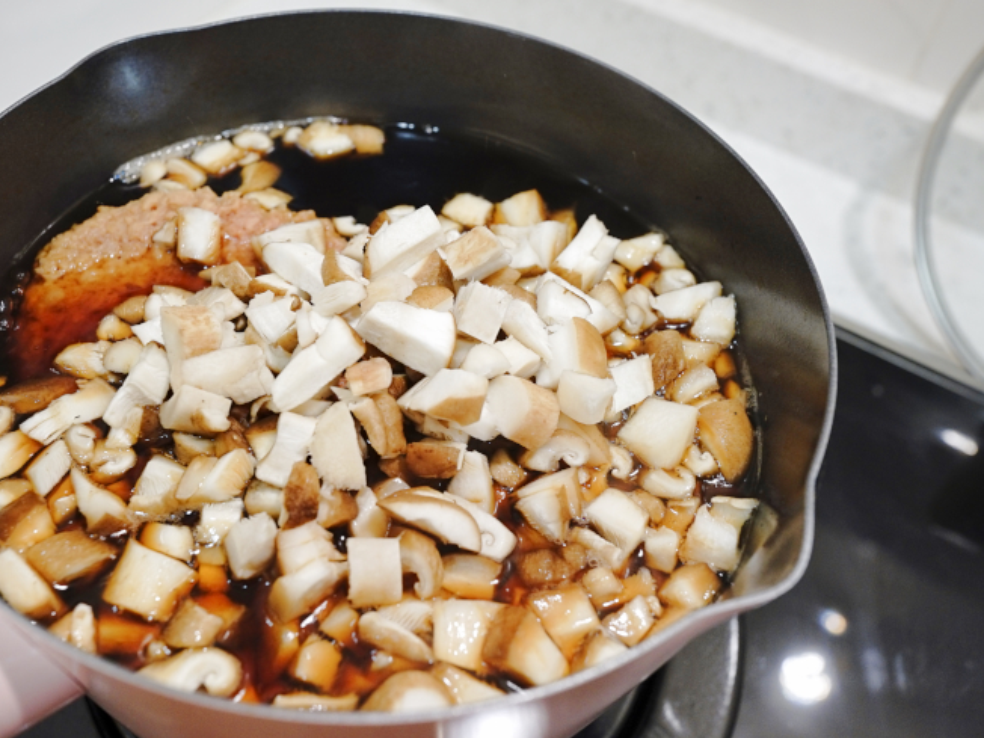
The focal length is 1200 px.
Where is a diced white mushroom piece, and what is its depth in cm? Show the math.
Location: (435, 516)
Endpoints: (385, 495), (482, 538)
Span in pixels = sqrt((482 - 385)^2 + (538 - 495)^2) = 106 px
Real span: about 1.7 cm
Distance = focal length * real span / span in pixels = 1200 * 1.7 / 106 = 19.2 cm
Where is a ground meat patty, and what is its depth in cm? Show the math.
Location: (126, 267)
Endpoints: (17, 320), (310, 212)
Span in pixels = sqrt((310 - 17)^2 + (320 - 212)^2) = 312 px
Real span: about 6.2 cm
Distance = focal length * real span / span in pixels = 1200 * 6.2 / 312 = 23.8 cm
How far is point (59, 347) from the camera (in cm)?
22.8
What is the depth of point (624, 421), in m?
0.22
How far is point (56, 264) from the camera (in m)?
0.24
